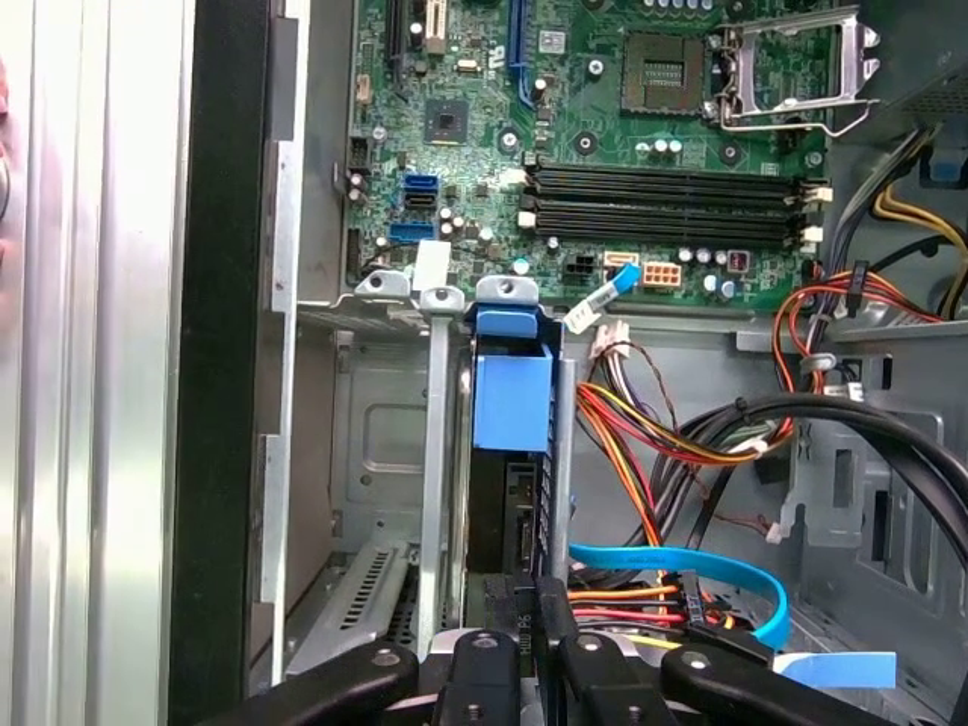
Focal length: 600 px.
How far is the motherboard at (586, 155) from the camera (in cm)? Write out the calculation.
True size ≈ 24.1 cm
Edge pixels: (348, 155), (823, 155)
Size in pixels = 823 - 348 = 475 px
Depth = focal length × true size / size in pixels = 600 × 24.1 / 475 = 30.4 cm
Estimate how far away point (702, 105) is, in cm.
30.2
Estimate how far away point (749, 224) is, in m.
0.299
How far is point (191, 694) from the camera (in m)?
0.149
